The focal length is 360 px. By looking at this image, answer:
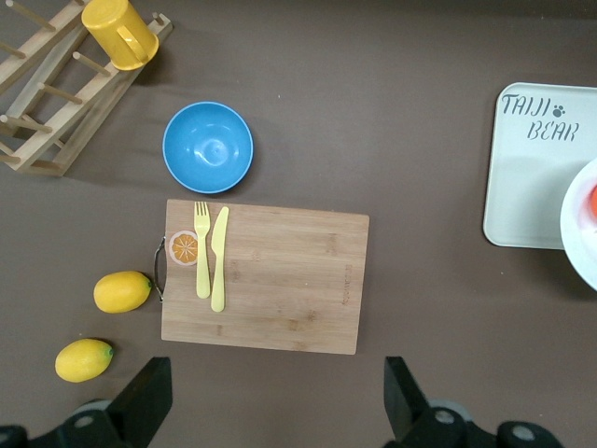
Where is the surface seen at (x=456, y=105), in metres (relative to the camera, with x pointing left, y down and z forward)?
(-0.256, -0.203, 0.593)

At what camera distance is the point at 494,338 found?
0.63m

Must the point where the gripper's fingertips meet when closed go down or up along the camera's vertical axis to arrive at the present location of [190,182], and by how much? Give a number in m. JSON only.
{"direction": "up", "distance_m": 0.132}

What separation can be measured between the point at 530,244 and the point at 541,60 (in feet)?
1.00

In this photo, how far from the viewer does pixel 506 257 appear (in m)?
0.62

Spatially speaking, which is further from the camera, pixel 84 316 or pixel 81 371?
pixel 84 316

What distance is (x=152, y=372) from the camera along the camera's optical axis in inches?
5.25

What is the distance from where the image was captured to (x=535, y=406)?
2.096 feet

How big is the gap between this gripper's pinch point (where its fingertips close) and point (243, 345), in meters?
0.47

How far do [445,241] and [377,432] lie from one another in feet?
1.18

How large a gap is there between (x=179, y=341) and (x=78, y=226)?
10.06 inches

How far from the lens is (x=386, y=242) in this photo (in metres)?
0.61

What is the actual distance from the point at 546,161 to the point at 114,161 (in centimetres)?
71.9

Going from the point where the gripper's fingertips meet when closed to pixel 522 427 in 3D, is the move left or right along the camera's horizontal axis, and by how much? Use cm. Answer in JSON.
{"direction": "right", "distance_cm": 7.0}

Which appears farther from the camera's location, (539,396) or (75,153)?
(539,396)

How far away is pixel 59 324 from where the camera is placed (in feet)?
2.02

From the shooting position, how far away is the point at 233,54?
57.9cm

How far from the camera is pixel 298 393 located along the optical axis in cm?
63.0

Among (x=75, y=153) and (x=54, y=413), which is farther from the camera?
(x=54, y=413)

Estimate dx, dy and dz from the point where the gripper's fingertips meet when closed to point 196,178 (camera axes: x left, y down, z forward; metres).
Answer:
(0.154, -0.139, 0.400)

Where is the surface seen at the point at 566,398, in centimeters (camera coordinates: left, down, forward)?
(-47.1, 30.2, 63.8)

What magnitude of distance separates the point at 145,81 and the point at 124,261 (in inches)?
11.74

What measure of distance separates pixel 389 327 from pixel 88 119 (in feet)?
1.97

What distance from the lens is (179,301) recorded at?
598 millimetres

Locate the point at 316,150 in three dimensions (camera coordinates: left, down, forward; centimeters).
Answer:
(-2.5, -12.7, 59.5)
